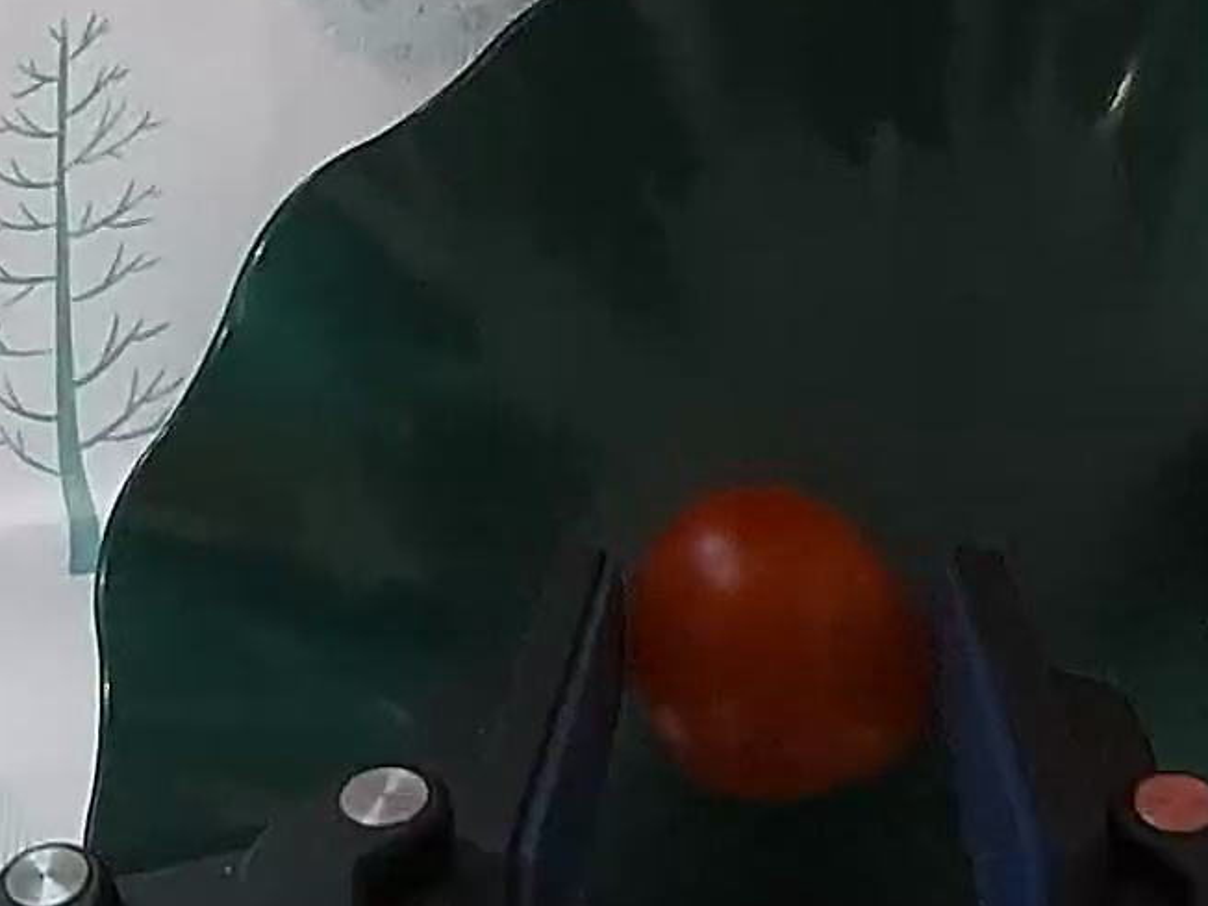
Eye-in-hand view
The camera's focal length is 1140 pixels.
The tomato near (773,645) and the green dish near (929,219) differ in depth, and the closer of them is the tomato.
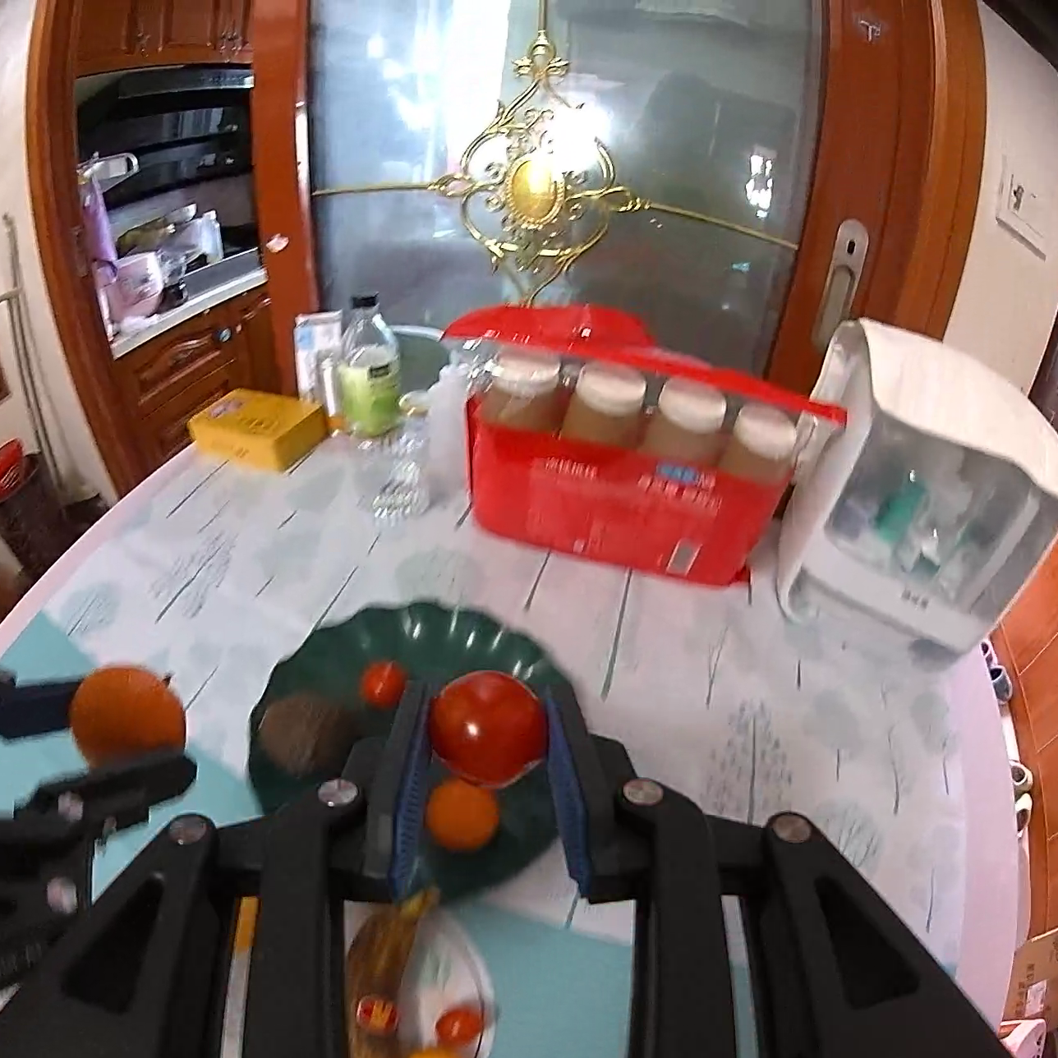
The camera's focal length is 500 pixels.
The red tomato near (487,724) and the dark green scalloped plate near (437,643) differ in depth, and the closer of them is the red tomato.
